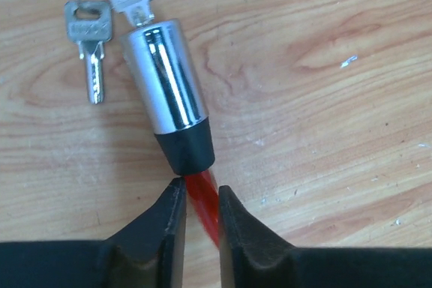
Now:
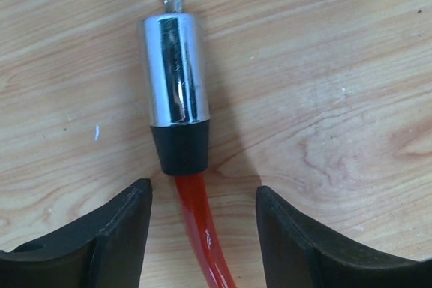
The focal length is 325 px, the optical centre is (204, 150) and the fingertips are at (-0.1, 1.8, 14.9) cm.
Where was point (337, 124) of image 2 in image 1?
[237, 30]
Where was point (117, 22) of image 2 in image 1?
out of view
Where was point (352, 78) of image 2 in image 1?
out of view
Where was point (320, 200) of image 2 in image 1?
[222, 111]
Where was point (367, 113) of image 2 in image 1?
[265, 21]
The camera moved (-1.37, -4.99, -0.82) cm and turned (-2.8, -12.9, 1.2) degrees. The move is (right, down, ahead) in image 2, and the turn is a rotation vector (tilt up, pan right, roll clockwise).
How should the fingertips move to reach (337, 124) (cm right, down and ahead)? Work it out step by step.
Same point in image 1: (237, 30)
Lens distortion: small
With the camera's turn undone = (237, 30) rotated by (2.8, 12.9, -1.2) degrees = (313, 3)
Parallax in y = 3 − 124 = -121 px
Pixels from centre = 3 − 150 = -147 px
Depth = (focal length × move down − pixels from centre × move ahead) / parallax = (325 × (-4.99) − (-147) × (-0.82)) / (-121) = (-1621.75 − 120.54) / (-121) = -1742.29 / (-121) = 14.4 cm
Right of the camera = (x − centre x) × depth / focal length = (337 − 204) × 14.4 / 325 = 5.9 cm
Down from the camera = (y − centre y) × depth / focal length = (124 − 150) × 14.4 / 325 = -1.2 cm
Offset = (right, down, depth) − fingertips = (5.9, -1.2, 14.4) − (-0.1, 1.8, 14.9) = (6.0, -3.0, -0.5) cm
Would the fingertips close on that exact spot? no
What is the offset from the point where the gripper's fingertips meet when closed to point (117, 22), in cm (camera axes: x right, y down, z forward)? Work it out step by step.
Same point in image 1: out of view, so can't triangulate
Depth by eye ≈ 13.5 cm
Right of the camera = (x − centre x) × depth / focal length = (117 − 204) × 13.5 / 325 = -3.6 cm
Down from the camera = (y − centre y) × depth / focal length = (22 − 150) × 13.5 / 325 = -5.3 cm
Offset = (right, down, depth) − fingertips = (-3.6, -5.3, 13.5) − (-0.1, 1.8, 14.9) = (-3.5, -7.1, -1.4) cm
Would the fingertips close on that exact spot? no
